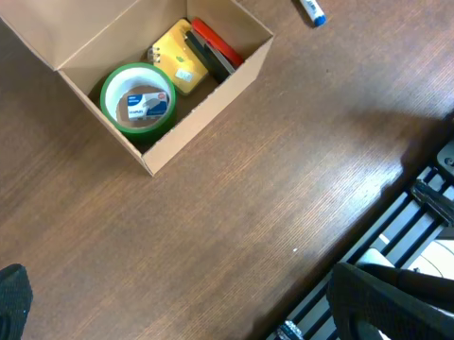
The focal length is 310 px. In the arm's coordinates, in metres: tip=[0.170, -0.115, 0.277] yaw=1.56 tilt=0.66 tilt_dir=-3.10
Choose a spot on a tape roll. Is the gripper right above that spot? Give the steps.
Tape roll: pixel (137, 75)
Where the gripper would land: (190, 244)
Offset right in the image ≈ -0.067 m
Offset up in the image ≈ 0.206 m
Image right, in the arm's axes = (cos(yaw), sin(yaw)) = (cos(1.56), sin(1.56)) = (0.011, 1.000)
Image up, in the arm's axes = (-sin(yaw), cos(yaw)) = (-1.000, 0.011)
Move = offset right × image right + offset up × image up = -0.067 × (0.011, 1.000) + 0.206 × (-1.000, 0.011) = (-0.207, -0.065) m
New position = tip + move = (0.170, -0.115) + (-0.207, -0.065) = (-0.037, -0.180) m
Distance to move = √((-0.207)² + (-0.065)²) = 0.217 m
Lined up (within 0.02 m)? 0.217 ≥ 0.02, so no
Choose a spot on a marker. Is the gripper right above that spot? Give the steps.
Marker: pixel (320, 18)
Where the gripper would land: (190, 244)
Offset right in the image ≈ 0.176 m
Offset up in the image ≈ 0.302 m
Image right, in the arm's axes = (cos(yaw), sin(yaw)) = (cos(1.56), sin(1.56)) = (0.011, 1.000)
Image up, in the arm's axes = (-sin(yaw), cos(yaw)) = (-1.000, 0.011)
Move = offset right × image right + offset up × image up = 0.176 × (0.011, 1.000) + 0.302 × (-1.000, 0.011) = (-0.300, 0.179) m
New position = tip + move = (0.170, -0.115) + (-0.300, 0.179) = (-0.130, 0.064) m
Distance to move = √((-0.300)² + 0.179²) = 0.349 m
Lined up (within 0.02 m)? 0.349 ≥ 0.02, so no
